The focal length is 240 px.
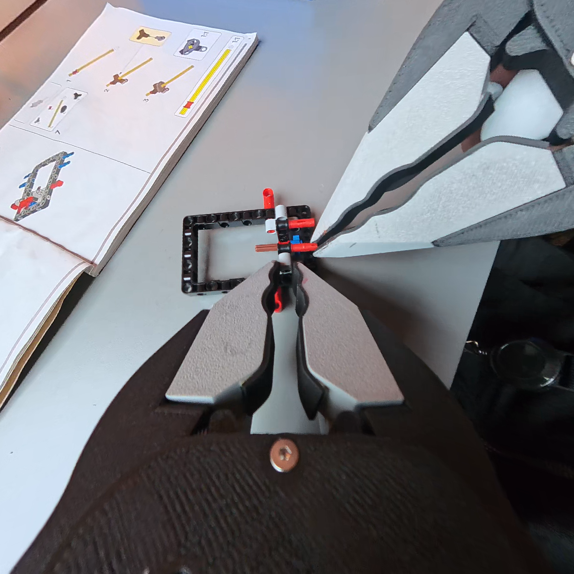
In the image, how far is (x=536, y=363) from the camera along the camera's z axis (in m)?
0.132

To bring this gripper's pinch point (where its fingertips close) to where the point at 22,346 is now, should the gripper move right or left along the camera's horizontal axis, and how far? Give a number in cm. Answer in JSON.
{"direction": "left", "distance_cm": 17.1}

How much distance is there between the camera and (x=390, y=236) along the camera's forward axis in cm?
11.4

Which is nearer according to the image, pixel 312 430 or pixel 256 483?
pixel 256 483

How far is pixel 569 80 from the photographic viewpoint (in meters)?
0.073

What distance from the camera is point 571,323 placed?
5.74 inches

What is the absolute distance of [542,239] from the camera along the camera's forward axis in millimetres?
261

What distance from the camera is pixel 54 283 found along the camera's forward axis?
0.167 meters

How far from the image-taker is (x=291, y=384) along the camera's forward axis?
0.144 meters

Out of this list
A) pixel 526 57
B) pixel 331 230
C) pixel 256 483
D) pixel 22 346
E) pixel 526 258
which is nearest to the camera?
pixel 256 483

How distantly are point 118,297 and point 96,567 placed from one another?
0.169m

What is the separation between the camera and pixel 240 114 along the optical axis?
0.216 meters

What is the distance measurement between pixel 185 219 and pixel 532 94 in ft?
0.590

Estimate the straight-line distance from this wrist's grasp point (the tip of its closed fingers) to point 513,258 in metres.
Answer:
0.264

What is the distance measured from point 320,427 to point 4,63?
0.505m

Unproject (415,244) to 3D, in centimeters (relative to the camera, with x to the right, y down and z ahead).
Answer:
(5.9, -2.0, 11.0)

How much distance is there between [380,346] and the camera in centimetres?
8.0

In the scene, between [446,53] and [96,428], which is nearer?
[96,428]

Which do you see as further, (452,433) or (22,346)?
(22,346)

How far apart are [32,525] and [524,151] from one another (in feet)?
0.959

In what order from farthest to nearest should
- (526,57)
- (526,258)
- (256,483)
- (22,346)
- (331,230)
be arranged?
(526,258), (22,346), (331,230), (526,57), (256,483)

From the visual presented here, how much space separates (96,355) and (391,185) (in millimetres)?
214

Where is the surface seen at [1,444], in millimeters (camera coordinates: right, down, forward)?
(-179, 99, 151)

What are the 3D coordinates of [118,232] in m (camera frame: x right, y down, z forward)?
(-0.129, -0.041, 0.184)

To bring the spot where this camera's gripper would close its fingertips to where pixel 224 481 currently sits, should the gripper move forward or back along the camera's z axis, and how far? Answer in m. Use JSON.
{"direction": "back", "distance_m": 0.106}

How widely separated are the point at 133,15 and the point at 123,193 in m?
0.243

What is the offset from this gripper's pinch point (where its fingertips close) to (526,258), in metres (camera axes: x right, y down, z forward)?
(0.254, -0.015, 0.103)
